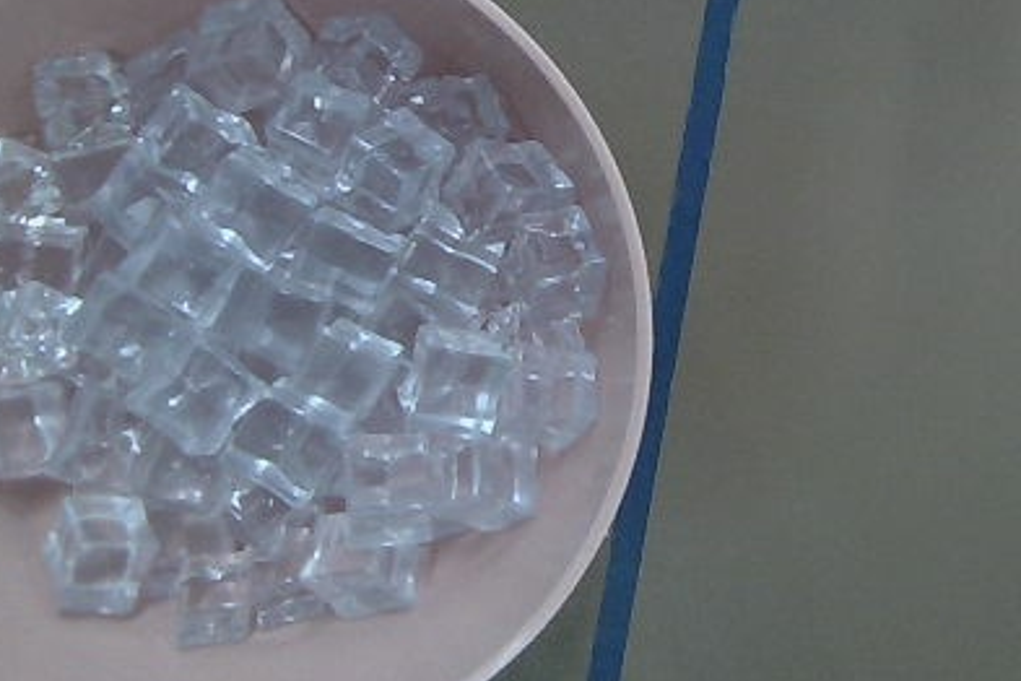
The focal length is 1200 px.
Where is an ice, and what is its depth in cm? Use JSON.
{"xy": [102, 547], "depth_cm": 31.7}
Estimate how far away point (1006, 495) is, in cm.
38.5
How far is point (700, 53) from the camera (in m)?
0.38
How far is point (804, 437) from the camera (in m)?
0.38
